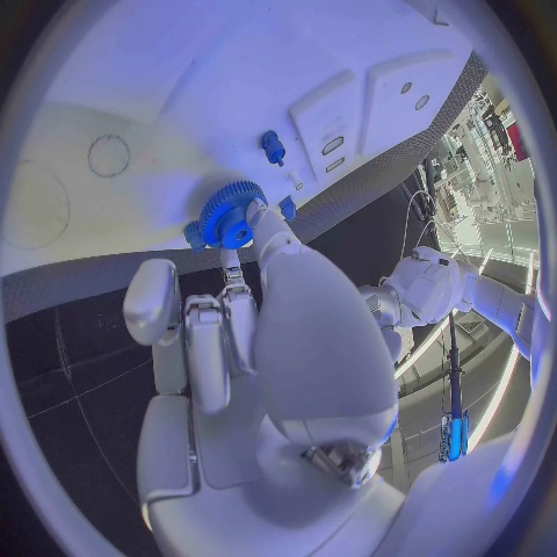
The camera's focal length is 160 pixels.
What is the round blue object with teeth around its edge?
It is a blue gear.
For the spot at pixel x=165, y=205 and the spot at pixel x=182, y=150, which is farther from the camera? Answer in a sentence.
I think the spot at pixel x=165, y=205.
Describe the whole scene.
A pale robotic hand reaches towards a few blue parts on a light-coloured surface, seen through a round, wide-angle view. Another robotic arm or hand is on the right, above a dark floor. Bright strips of light and a cluttered area are visible in the background.
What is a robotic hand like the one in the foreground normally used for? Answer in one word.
Grasping
How far is the spot at pixel x=138, y=225 beyond the spot at pixel x=221, y=121 as seen from the camera (mm)? Tell me briefly.
Around 28 millimeters deeper.
So how far away from us is the blue peg at x=273, y=147 in this picture (mm)? Answer in a sentence.
Its depth is about 94 millimeters.
If you measured from the camera, would the spot at pixel x=290, y=178 or the spot at pixel x=297, y=116 be closer? Tell me briefly.
The spot at pixel x=297, y=116, it seems.
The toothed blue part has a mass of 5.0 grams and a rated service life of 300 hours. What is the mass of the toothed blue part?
5.0 grams
